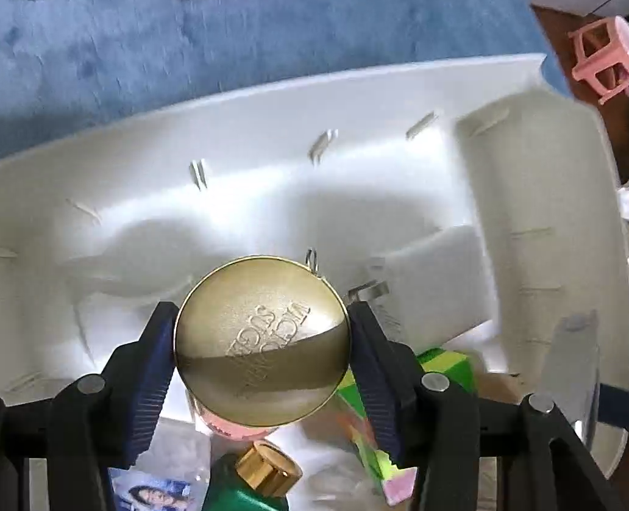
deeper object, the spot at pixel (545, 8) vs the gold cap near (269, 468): The spot at pixel (545, 8)
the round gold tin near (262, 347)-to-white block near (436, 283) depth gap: 74 mm
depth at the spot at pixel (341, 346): 105 mm
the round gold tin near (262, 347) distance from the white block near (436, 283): 103 mm
